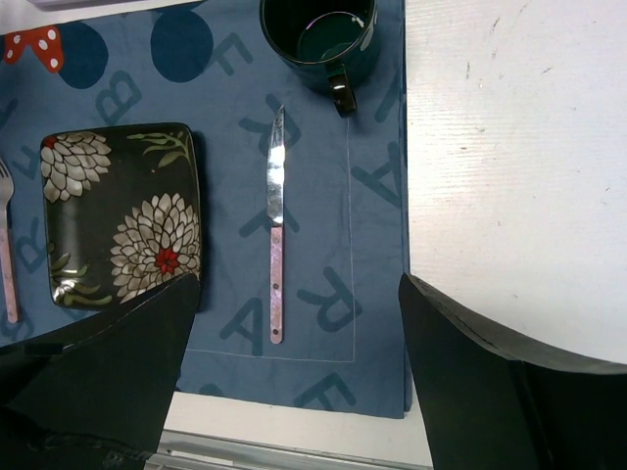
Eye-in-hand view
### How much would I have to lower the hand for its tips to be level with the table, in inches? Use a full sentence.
The fingertips are 8.8 in off the table.

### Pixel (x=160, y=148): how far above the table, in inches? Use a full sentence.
Pixel (x=160, y=148) is 0.6 in above the table.

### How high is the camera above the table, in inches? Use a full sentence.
The lens's height over the table is 14.4 in.

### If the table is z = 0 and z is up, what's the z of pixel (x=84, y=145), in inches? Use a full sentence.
Relative to the table, the height of pixel (x=84, y=145) is 0.8 in.

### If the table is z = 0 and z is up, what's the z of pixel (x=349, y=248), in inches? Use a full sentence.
Pixel (x=349, y=248) is 0.0 in above the table.

